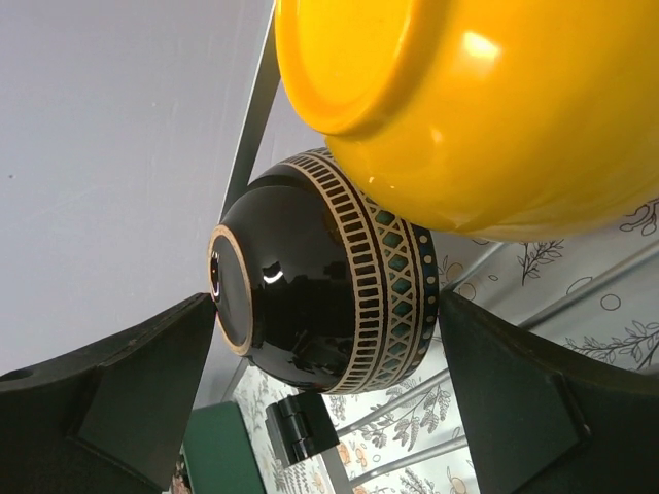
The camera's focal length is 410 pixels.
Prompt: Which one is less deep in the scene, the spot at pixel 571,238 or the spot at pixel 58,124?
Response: the spot at pixel 571,238

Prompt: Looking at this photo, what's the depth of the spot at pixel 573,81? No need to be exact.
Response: 50 mm

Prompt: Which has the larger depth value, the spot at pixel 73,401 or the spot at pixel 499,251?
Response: the spot at pixel 499,251

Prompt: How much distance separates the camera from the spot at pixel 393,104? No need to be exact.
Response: 61 mm

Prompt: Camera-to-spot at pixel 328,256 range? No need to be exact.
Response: 112 mm

